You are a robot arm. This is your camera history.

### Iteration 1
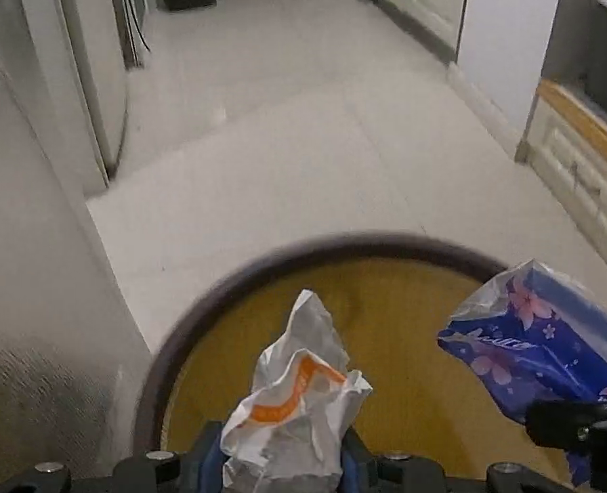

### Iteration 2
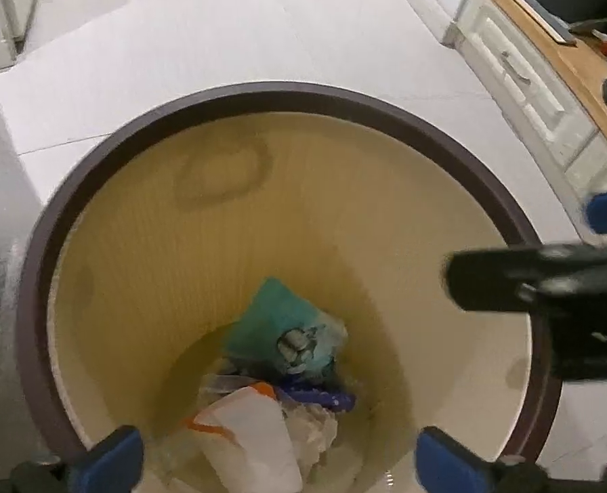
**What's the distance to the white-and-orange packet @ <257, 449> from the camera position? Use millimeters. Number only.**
353

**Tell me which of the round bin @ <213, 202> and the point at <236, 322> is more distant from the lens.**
point at <236, 322>

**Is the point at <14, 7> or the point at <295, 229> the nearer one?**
point at <295, 229>

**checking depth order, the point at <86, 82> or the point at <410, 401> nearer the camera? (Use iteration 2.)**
point at <410, 401>

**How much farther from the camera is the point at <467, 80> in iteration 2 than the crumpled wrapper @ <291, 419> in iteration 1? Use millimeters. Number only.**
1039

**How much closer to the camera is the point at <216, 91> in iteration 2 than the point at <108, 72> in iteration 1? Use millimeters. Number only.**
917

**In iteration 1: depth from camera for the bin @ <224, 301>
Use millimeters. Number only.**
275

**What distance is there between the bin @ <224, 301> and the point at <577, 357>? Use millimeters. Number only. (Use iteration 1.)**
182

